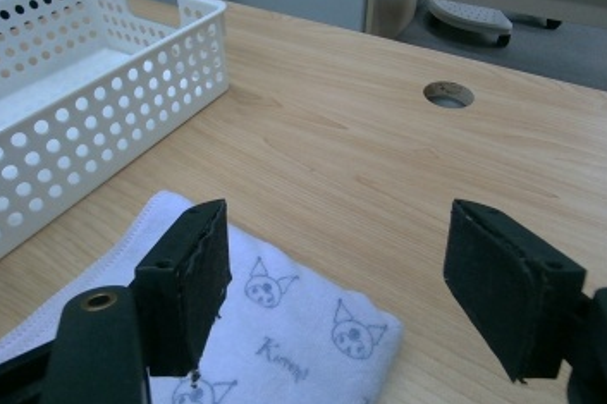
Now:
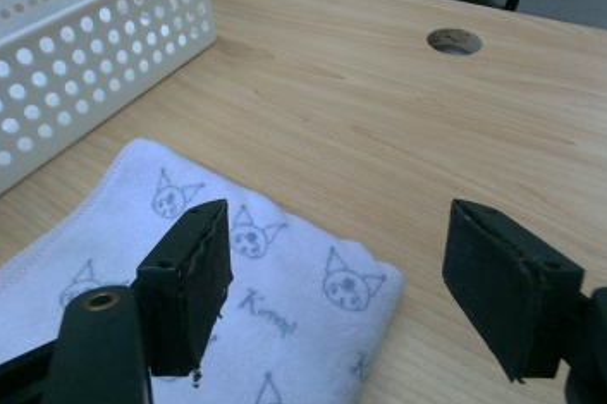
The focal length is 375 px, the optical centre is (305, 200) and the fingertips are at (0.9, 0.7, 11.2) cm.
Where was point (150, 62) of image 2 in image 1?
[169, 112]
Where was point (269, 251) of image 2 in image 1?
[282, 301]
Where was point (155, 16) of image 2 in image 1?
[176, 71]
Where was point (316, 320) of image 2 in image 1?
[326, 367]
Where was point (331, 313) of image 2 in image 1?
[339, 361]
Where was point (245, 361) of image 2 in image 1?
out of view
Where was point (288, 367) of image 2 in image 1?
out of view
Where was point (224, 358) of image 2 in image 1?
[244, 402]
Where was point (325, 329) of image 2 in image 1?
[334, 375]
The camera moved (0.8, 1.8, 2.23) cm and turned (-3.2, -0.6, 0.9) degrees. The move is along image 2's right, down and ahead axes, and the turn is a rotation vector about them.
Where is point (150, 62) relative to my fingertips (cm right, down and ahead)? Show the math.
In image 1: (169, 112)
Lens distortion: small
Corrected for the turn = (169, 112) rotated by (3.2, 0.6, -0.9) degrees = (170, 92)
Shift in y = 92 − 62 = 30 px
Pixels from centre = 92 − 200 = -108 px
Depth = (focal length × move down − pixels from centre × move ahead) ÷ shift = (375 × 1.8 − (-108) × 2.23) ÷ 30 = (675 − (-240.84)) ÷ 30 = 915.84 ÷ 30 = 30.5 cm
Right of the camera = (x − centre x) × depth ÷ focal length = (150 − 305) × 30.5 ÷ 375 = -12.6 cm
Down from the camera = (y − centre y) × depth ÷ focal length = (62 − 200) × 30.5 ÷ 375 = -11.2 cm
Offset = (right, down, depth) − fingertips = (-12.6, -11.2, 30.5) − (0.9, 0.7, 11.2) = (-13.5, -11.9, 19.3) cm
Between the fingers? no
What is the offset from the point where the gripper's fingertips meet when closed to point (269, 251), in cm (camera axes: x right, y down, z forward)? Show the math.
In image 1: (282, 301)
Lens distortion: small
Corrected for the turn = (282, 301) rotated by (3.2, 0.6, -0.9) degrees = (288, 279)
Shift in y = 279 − 251 = 28 px
Pixels from centre = 279 − 200 = 79 px
Depth = (focal length × move down − pixels from centre × move ahead) ÷ shift = (375 × 1.8 − 79 × 2.23) ÷ 28 = (675 − 176.17) ÷ 28 = 498.83 ÷ 28 = 17.8 cm
Right of the camera = (x − centre x) × depth ÷ focal length = (269 − 305) × 17.8 ÷ 375 = -1.7 cm
Down from the camera = (y − centre y) × depth ÷ focal length = (251 − 200) × 17.8 ÷ 375 = 2.4 cm
Offset = (right, down, depth) − fingertips = (-1.7, 2.4, 17.8) − (0.9, 0.7, 11.2) = (-2.6, 1.7, 6.6) cm
Between the fingers? no
